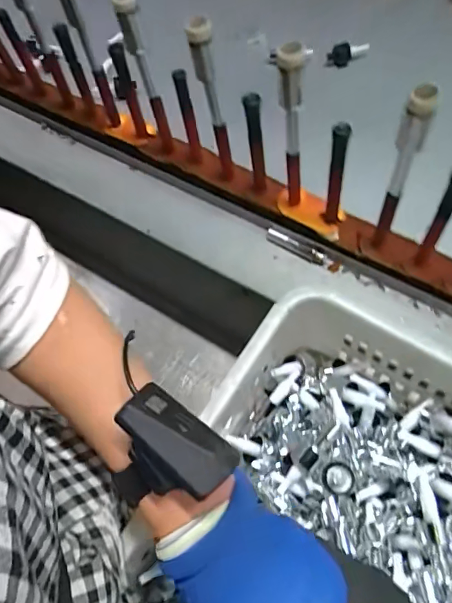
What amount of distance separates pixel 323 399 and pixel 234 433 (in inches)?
4.07

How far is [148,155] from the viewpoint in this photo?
681mm

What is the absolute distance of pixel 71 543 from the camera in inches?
11.43

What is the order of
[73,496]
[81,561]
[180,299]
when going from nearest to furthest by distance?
[81,561] → [73,496] → [180,299]

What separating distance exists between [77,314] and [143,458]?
0.337 feet

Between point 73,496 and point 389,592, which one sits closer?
point 389,592

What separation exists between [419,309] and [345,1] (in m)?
0.71

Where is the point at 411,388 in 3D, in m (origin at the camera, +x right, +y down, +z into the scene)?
(0.189, 0.089, 0.475)

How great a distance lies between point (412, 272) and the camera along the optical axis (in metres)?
0.56

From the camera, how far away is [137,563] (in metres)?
0.40

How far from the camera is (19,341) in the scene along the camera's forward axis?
0.29m

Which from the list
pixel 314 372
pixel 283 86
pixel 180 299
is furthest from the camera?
pixel 180 299

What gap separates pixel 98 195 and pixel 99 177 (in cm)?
3.3

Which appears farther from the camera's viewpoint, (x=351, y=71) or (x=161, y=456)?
(x=351, y=71)

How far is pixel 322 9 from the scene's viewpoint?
93.2cm

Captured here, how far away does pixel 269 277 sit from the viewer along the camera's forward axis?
59.9 cm

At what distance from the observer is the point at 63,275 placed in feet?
1.04

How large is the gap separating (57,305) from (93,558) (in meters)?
0.16

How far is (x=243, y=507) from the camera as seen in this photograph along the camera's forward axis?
0.972 feet

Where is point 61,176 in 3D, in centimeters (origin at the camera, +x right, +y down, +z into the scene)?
(-24.7, -18.8, 70.2)

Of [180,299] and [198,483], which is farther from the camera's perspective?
[180,299]

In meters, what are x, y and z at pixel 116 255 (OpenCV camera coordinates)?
(-0.182, -0.076, 0.777)

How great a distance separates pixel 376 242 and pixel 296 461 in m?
0.29
